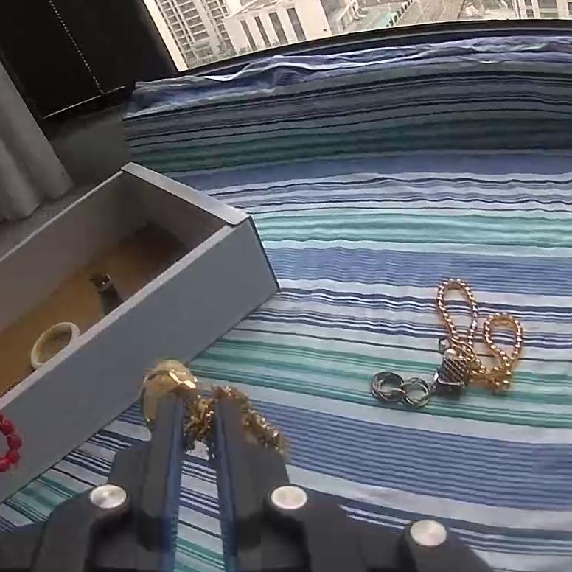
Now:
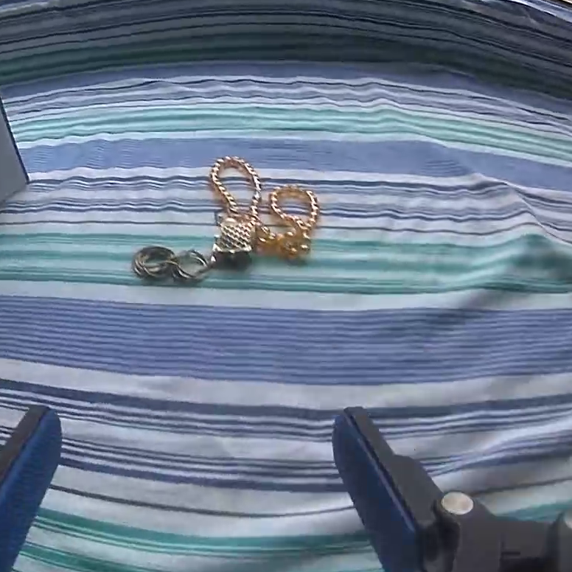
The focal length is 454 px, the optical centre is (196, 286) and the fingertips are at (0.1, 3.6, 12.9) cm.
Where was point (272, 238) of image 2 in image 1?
[482, 371]
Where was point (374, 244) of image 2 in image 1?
[562, 377]
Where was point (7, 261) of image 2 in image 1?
[262, 369]
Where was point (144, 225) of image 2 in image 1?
[380, 347]
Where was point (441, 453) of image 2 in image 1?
[563, 570]
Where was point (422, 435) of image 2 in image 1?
[555, 554]
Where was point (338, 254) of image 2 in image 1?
[532, 387]
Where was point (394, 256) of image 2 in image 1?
out of view
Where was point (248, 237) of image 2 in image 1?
[463, 371]
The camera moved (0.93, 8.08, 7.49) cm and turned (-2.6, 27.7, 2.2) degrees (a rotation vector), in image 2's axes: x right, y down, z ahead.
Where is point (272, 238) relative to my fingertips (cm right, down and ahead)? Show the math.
Match in image 1: (482, 371)
Lens distortion: too large to triangulate
Estimated depth ~ 31.1 cm
Right of the camera = (x - centre x) * depth / focal length = (272 - 196) * 31.1 / 454 = 5.2 cm
Down from the camera = (y - centre y) * depth / focal length = (238 - 286) * 31.1 / 454 = -3.3 cm
Offset = (right, down, depth) - fingertips = (5.2, -3.3, 31.1) - (0.1, 3.6, 12.9) = (5.1, -6.9, 18.2) cm
Is that point where the fingertips would close? no
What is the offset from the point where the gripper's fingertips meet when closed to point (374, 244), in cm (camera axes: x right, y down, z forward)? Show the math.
Match in image 1: (562, 377)
Lens distortion: too large to triangulate
Estimated depth ~ 31.0 cm
Right of the camera ~ 12.9 cm
Down from the camera ~ -3.1 cm
Offset = (right, down, depth) - fingertips = (12.9, -3.1, 31.0) - (0.1, 3.6, 12.9) = (12.8, -6.7, 18.1) cm
Is that point where the fingertips would close? no
